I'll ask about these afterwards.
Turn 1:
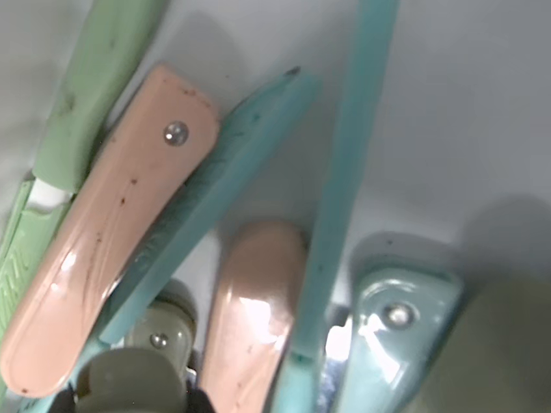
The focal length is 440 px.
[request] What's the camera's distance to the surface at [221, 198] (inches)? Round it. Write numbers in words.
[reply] four inches
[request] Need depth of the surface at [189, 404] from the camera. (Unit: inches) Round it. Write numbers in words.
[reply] three inches
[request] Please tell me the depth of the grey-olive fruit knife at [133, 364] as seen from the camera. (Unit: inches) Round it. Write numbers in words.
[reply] three inches
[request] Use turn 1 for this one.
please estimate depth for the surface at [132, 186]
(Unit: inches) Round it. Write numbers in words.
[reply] four inches
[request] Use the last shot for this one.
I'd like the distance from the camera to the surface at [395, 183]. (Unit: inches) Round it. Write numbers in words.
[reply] five inches
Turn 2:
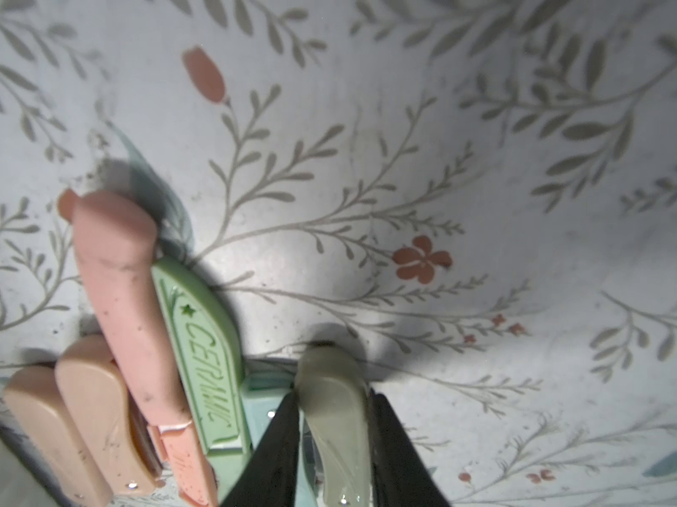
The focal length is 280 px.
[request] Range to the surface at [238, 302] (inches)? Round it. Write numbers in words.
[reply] three inches
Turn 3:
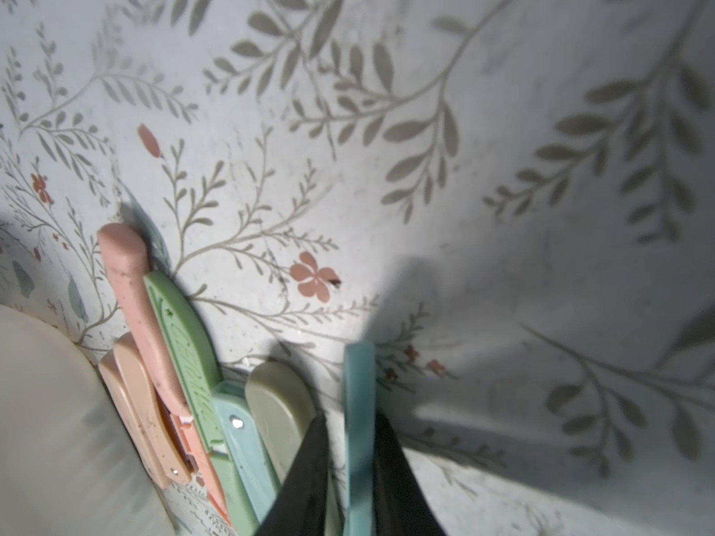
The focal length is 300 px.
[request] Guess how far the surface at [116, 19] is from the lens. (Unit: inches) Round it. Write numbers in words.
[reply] three inches
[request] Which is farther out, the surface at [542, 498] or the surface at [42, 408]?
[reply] the surface at [42, 408]
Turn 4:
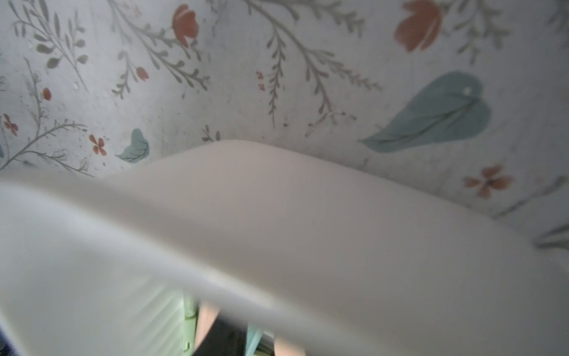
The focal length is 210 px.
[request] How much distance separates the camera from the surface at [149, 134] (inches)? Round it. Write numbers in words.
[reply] four inches
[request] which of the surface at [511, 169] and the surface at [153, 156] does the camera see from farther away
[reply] the surface at [153, 156]
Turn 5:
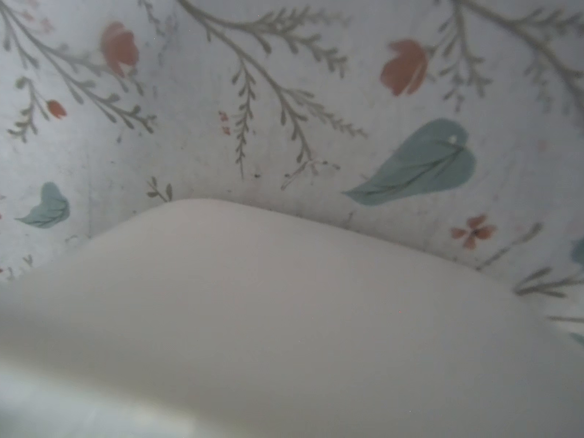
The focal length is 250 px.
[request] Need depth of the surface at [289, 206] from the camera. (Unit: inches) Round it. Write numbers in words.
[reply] three inches
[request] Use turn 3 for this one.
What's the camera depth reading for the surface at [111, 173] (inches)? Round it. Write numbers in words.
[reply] four inches
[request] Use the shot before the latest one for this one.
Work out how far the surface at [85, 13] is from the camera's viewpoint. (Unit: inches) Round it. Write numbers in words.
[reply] three inches
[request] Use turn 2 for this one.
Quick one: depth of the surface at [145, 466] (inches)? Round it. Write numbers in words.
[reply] five inches
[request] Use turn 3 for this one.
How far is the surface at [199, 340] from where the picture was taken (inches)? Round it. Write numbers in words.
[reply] five inches
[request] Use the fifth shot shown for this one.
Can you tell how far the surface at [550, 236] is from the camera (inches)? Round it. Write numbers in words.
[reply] three inches
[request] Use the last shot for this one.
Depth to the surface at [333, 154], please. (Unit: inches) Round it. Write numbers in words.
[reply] three inches
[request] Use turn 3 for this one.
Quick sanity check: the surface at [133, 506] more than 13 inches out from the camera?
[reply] nope
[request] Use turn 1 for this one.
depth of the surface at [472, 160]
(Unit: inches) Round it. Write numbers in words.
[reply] five inches
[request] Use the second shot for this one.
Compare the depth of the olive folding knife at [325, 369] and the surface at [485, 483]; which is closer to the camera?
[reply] the olive folding knife at [325, 369]
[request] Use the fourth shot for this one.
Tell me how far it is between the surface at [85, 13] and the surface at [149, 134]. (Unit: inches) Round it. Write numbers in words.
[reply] two inches
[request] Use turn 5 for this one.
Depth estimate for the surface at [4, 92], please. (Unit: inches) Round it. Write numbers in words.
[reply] three inches
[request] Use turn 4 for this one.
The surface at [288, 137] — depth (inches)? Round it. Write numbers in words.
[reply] three inches
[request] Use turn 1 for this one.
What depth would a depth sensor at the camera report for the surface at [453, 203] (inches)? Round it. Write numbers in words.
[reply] five inches
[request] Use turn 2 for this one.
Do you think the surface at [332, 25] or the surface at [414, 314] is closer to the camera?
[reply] the surface at [332, 25]
